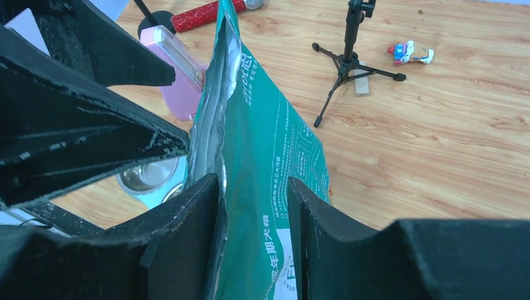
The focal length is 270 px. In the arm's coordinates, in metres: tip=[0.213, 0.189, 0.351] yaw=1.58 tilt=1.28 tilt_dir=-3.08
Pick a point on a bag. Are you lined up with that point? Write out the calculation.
Bag: pixel (256, 145)
Spot straight below the gripper: (298, 234)
Offset right in the image ~ -0.001 m
Offset up in the image ~ 0.028 m
Image right, in the arm's axes = (cos(yaw), sin(yaw)) = (cos(1.58), sin(1.58)) = (-0.009, 1.000)
Image up, in the arm's axes = (-sin(yaw), cos(yaw)) = (-1.000, -0.009)
Move = offset right * image right + offset up * image up = -0.001 * (-0.009, 1.000) + 0.028 * (-1.000, -0.009) = (-0.028, -0.001) m
New position = tip + move = (0.213, 0.189) + (-0.028, -0.001) = (0.185, 0.188) m
Distance to move = sqrt((-0.028)**2 + (-0.001)**2) = 0.028 m
Lined up (within 0.02 m)? 0.028 >= 0.02, so no
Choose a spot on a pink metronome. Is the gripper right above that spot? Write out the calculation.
Pink metronome: pixel (181, 94)
Spot straight below the gripper: (298, 234)
Offset right in the image ~ -0.199 m
Offset up in the image ~ 0.249 m
Image right, in the arm's axes = (cos(yaw), sin(yaw)) = (cos(1.58), sin(1.58)) = (-0.009, 1.000)
Image up, in the arm's axes = (-sin(yaw), cos(yaw)) = (-1.000, -0.009)
Move = offset right * image right + offset up * image up = -0.199 * (-0.009, 1.000) + 0.249 * (-1.000, -0.009) = (-0.247, -0.201) m
New position = tip + move = (0.213, 0.189) + (-0.247, -0.201) = (-0.034, -0.012) m
Distance to move = sqrt((-0.247)**2 + (-0.201)**2) = 0.318 m
Lined up (within 0.02 m)? 0.318 >= 0.02, so no
